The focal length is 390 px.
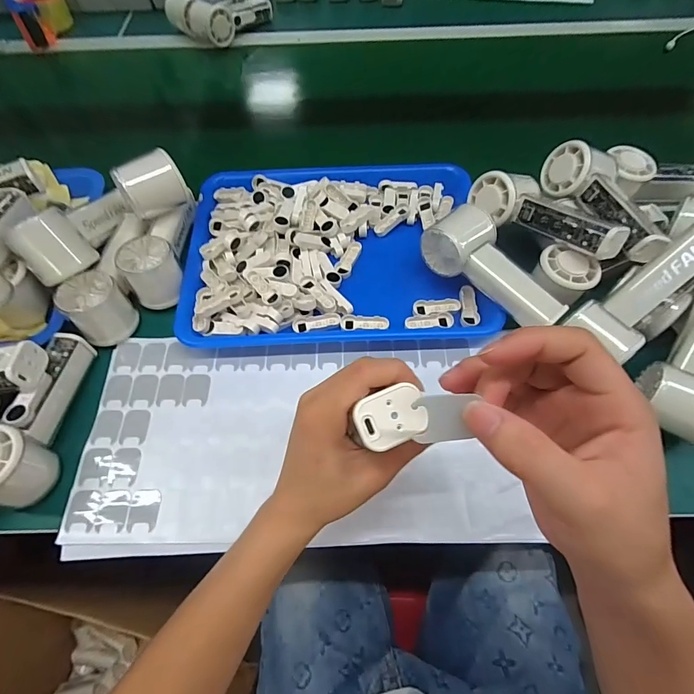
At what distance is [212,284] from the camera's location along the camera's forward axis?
422 mm

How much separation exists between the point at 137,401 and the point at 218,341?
96 millimetres

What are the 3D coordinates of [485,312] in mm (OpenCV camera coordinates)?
(146, -36, 408)

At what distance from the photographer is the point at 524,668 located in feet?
1.238

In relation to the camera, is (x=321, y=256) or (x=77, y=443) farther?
(x=321, y=256)

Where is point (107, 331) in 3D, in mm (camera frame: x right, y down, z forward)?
(-247, -16, 399)

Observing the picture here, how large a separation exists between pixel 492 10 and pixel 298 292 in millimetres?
814

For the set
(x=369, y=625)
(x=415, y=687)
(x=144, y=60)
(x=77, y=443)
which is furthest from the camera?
(x=144, y=60)

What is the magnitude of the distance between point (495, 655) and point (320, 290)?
16.33 inches

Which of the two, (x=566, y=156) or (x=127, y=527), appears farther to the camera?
(x=566, y=156)

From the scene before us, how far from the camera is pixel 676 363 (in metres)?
0.338

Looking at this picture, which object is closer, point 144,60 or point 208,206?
point 208,206

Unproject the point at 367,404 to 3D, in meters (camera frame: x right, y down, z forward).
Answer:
(0.011, 0.031, 0.207)

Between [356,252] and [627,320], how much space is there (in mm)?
278

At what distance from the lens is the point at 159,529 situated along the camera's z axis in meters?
0.328

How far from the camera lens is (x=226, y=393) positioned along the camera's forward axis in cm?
38.4

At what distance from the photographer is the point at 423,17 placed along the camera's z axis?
79.6 cm

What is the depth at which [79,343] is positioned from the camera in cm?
38.1

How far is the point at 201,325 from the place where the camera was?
401mm

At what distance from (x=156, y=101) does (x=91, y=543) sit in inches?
40.15

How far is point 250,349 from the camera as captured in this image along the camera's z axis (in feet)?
1.329

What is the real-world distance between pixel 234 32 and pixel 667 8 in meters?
0.873

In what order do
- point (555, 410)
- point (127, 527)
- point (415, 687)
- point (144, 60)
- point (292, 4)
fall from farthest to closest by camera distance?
point (144, 60), point (292, 4), point (415, 687), point (127, 527), point (555, 410)
